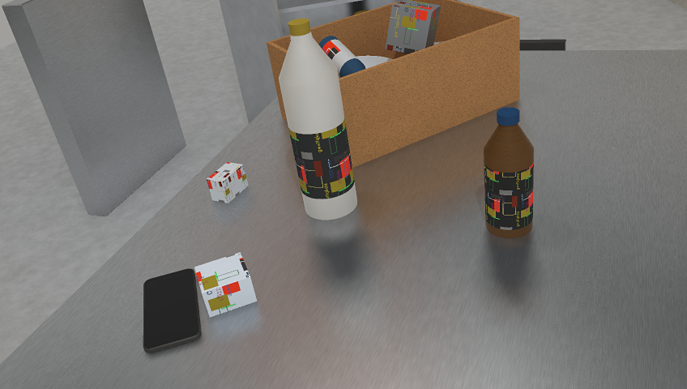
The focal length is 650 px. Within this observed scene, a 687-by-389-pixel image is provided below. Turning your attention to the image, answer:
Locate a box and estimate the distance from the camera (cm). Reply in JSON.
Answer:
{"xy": [227, 182], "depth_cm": 112.1}

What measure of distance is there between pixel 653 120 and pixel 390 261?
1.945 ft

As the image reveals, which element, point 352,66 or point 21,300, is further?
point 21,300

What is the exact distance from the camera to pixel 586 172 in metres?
1.058

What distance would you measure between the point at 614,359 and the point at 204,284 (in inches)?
20.29

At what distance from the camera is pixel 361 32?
1414 mm

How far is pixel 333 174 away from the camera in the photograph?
100.4 cm

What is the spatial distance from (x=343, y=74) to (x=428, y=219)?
38.2 centimetres

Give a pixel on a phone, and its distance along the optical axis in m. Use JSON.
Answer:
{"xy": [170, 310], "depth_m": 0.894}

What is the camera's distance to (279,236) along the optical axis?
1.025 meters

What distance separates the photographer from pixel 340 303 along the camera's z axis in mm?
869

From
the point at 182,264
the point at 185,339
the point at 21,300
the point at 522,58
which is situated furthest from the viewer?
the point at 21,300

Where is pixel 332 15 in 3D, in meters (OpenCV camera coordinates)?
(-0.047, -0.775, 2.818)

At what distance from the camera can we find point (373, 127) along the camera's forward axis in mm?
1166

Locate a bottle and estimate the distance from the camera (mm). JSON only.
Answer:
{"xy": [317, 126], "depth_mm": 958}

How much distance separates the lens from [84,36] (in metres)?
2.709

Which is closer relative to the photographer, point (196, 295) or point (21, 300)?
point (196, 295)

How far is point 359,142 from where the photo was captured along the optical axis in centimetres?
116.3

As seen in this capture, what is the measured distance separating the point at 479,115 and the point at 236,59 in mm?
1534

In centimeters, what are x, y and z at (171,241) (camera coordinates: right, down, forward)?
(-28.0, 7.7, 105.5)
